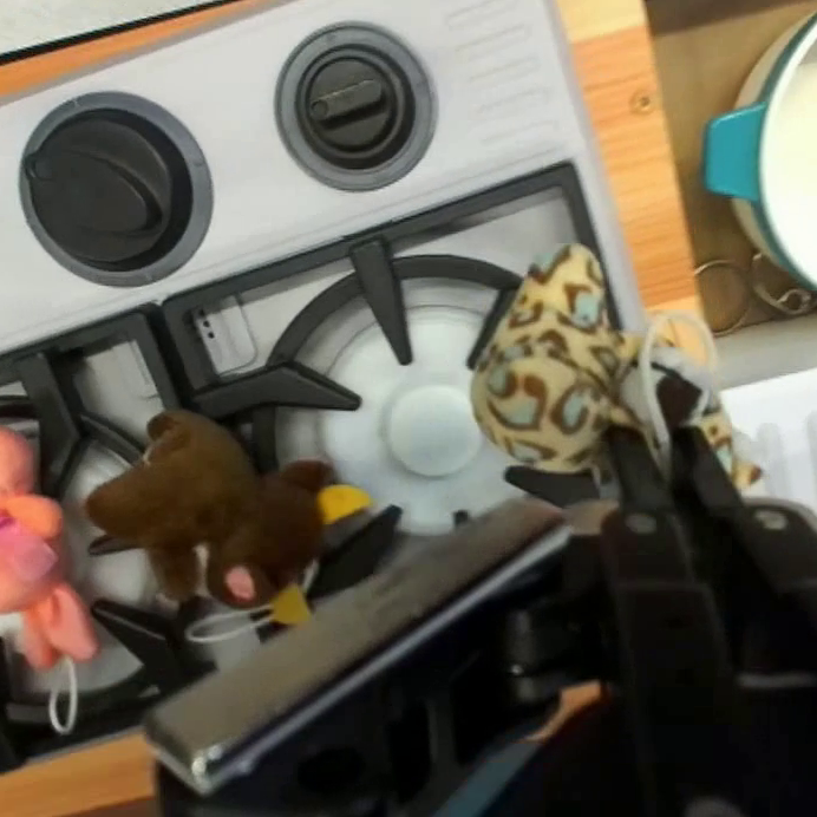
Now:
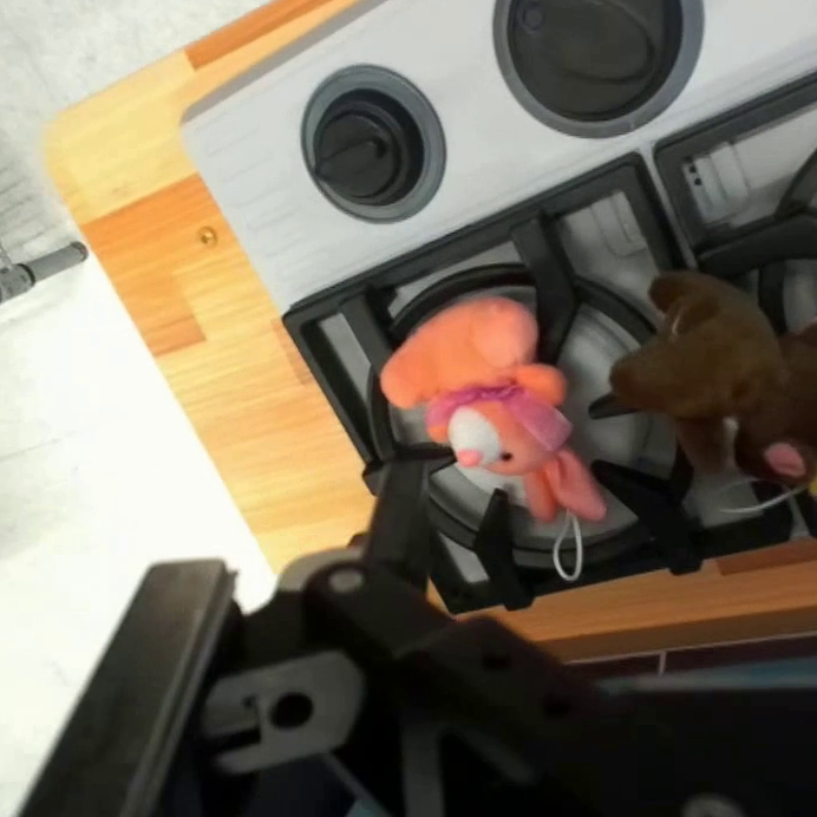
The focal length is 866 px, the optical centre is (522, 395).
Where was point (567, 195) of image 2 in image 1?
[79, 335]
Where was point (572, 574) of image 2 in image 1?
[66, 726]
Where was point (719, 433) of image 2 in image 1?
[192, 562]
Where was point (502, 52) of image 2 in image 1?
[25, 198]
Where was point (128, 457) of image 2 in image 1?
out of view
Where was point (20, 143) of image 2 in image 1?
out of view
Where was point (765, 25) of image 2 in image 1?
[263, 208]
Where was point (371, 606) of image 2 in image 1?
on the gripper
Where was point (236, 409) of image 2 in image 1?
out of view
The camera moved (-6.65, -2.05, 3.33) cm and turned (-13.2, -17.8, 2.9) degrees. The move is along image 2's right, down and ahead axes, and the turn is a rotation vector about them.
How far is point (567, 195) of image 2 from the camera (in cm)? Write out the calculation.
In image 1: (79, 335)
Lens distortion: small
Corrected for the turn = (79, 335) rotated by (13.2, 17.8, -2.9) degrees = (364, 158)
Parallax in x = 364 - 567 = -203 px
Pixels from centre = 364 - 522 = -158 px
Depth = (focal length * move right - pixels from centre * move ahead) / parallax = (866 * (-6.65) - (-158) * 3.33) / (-203) = (-5758.9 - (-526.14)) / (-203) = -5232.76 / (-203) = 25.8 cm
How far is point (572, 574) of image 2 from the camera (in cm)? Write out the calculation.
In image 1: (66, 726)
Lens distortion: small
Corrected for the turn = (66, 726) rotated by (13.2, 17.8, -2.9) degrees = (395, 503)
Parallax in x = 395 - 572 = -177 px
Pixels from centre = 395 - 522 = -127 px
Depth = (focal length * move right - pixels from centre * move ahead) / parallax = (866 * (-6.65) - (-127) * 3.33) / (-177) = (-5758.9 - (-422.91)) / (-177) = -5335.99 / (-177) = 30.1 cm
